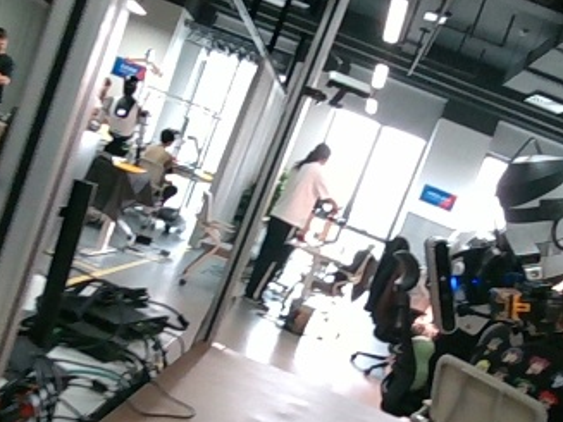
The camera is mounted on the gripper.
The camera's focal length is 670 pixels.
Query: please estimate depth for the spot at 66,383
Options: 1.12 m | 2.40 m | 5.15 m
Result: 1.12 m
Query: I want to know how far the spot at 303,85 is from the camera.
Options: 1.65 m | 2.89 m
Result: 1.65 m
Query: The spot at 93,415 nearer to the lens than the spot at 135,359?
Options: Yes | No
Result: Yes
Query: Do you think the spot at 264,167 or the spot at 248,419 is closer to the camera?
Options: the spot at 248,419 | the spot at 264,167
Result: the spot at 248,419
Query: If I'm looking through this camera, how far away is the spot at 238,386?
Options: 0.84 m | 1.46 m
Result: 1.46 m
